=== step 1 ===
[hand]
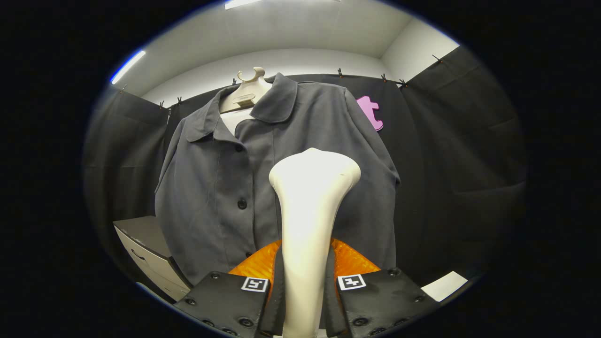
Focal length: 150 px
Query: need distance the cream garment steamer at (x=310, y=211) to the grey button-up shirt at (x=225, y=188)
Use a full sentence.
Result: The real-world distance between the cream garment steamer at (x=310, y=211) and the grey button-up shirt at (x=225, y=188) is approximately 16.0 centimeters.
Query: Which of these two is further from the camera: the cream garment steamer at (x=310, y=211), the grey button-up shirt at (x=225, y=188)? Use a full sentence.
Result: Out of the cream garment steamer at (x=310, y=211) and the grey button-up shirt at (x=225, y=188), the one further from the camera is the grey button-up shirt.
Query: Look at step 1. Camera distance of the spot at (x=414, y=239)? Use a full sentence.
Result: The estimated depth of the spot at (x=414, y=239) from the camera is 69.4 centimeters.
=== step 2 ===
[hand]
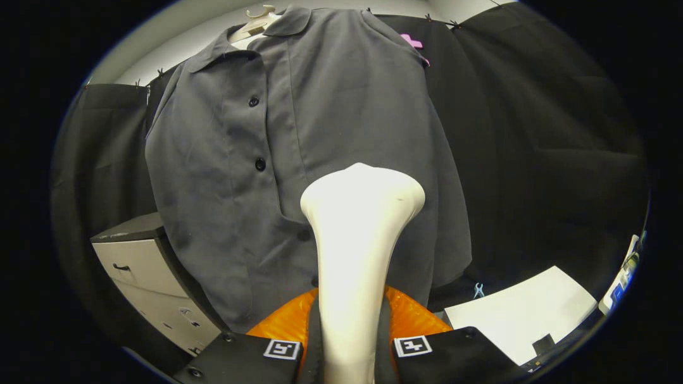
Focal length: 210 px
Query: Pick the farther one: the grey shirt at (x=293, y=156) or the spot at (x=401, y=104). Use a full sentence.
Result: Comparing the grey shirt at (x=293, y=156) with the spot at (x=401, y=104), the object at greater depth is the grey shirt at (x=293, y=156).
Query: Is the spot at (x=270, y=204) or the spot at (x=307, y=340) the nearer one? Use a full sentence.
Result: Looking at the spot at (x=270, y=204) and the spot at (x=307, y=340), the camera sits closer to the spot at (x=307, y=340).
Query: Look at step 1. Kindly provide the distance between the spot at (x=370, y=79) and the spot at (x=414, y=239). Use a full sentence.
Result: The straight-line distance between the spot at (x=370, y=79) and the spot at (x=414, y=239) is 133.0 centimeters.
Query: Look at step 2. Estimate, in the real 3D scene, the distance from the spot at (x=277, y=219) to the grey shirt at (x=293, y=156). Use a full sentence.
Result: The spot at (x=277, y=219) and the grey shirt at (x=293, y=156) sit about 8.5 centimeters from each other.
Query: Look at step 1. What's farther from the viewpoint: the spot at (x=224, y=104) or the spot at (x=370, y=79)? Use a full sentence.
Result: Looking at the spot at (x=224, y=104) and the spot at (x=370, y=79), the one further back is the spot at (x=370, y=79).
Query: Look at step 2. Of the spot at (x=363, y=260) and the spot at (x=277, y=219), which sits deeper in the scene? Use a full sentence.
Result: For the spot at (x=363, y=260) versus the spot at (x=277, y=219), the deeper object is the spot at (x=277, y=219).
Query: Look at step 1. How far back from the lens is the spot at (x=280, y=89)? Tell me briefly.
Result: The spot at (x=280, y=89) is at a depth of 22.5 centimeters.
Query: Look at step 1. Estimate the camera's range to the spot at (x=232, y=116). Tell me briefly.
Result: The spot at (x=232, y=116) is at a depth of 24.3 centimeters.
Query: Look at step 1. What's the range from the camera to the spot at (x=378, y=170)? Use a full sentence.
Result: The distance between the lens and the spot at (x=378, y=170) is 17.7 centimeters.
